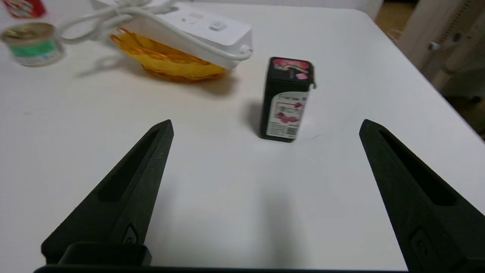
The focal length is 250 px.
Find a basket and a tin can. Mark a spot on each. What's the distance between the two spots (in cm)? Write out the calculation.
Basket: pixel (169, 63), depth ≈ 31.0 cm
Tin can: pixel (29, 38), depth ≈ 34.1 cm
Gap across the image ≈ 21.1 cm
Depth gap = 34.1 − 31.0 = 3.1 cm
Total distance = √(gap across the image² + depth gap²) = √(21.1² + 3.1²) = 21.3 cm
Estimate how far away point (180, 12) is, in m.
0.30
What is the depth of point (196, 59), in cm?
30.6
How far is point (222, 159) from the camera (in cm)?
26.4
